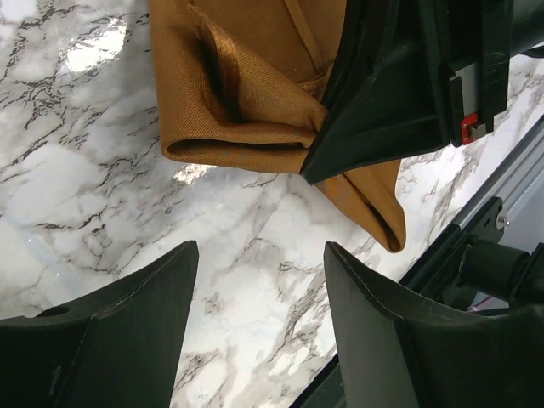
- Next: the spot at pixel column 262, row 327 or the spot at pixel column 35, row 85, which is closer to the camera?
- the spot at pixel column 35, row 85
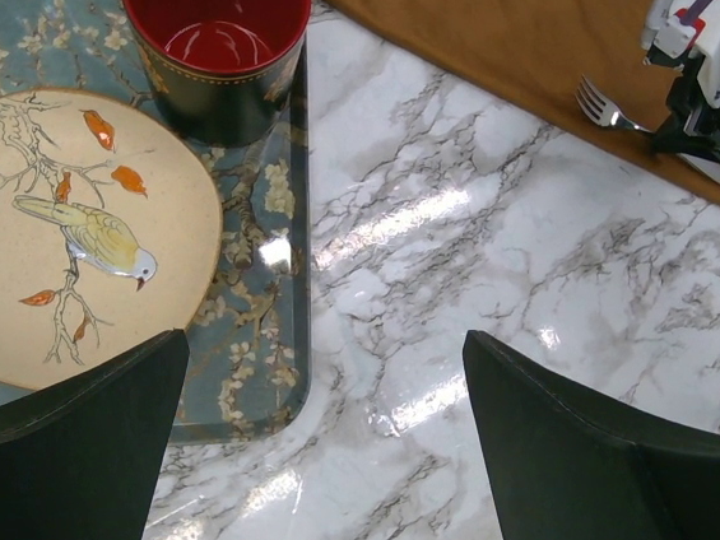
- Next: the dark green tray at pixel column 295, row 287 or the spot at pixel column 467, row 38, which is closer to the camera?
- the dark green tray at pixel column 295, row 287
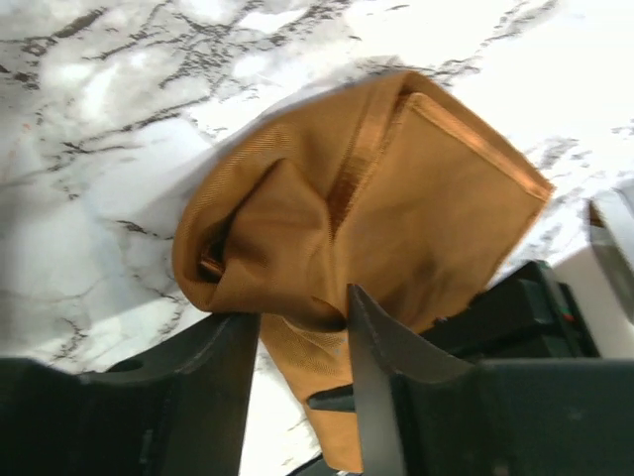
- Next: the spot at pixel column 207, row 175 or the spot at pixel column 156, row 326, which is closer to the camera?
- the spot at pixel column 207, row 175
